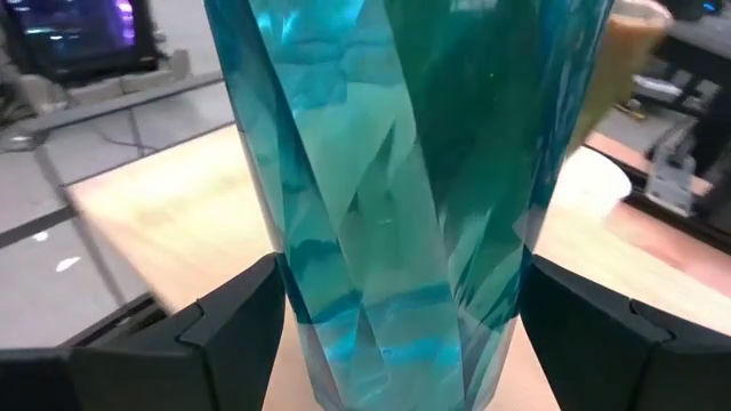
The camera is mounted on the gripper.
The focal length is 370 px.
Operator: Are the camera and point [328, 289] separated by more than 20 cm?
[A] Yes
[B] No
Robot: B
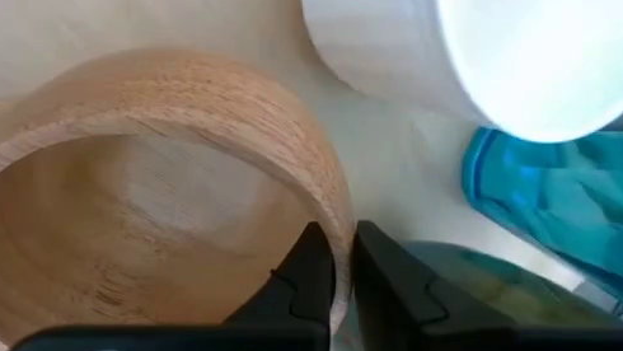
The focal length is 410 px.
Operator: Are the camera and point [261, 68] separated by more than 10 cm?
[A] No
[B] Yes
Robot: B
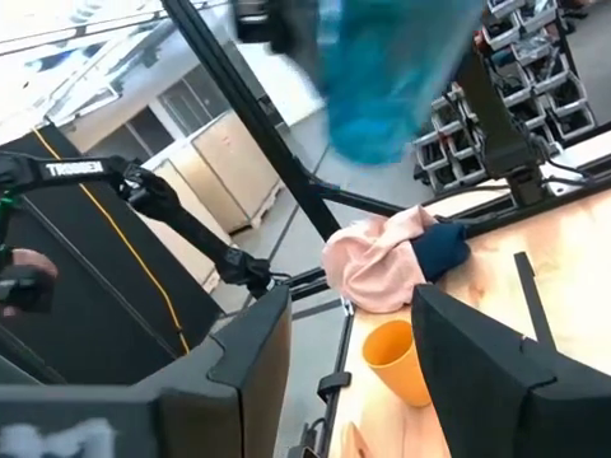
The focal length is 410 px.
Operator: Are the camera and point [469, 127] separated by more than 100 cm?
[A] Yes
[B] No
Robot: A
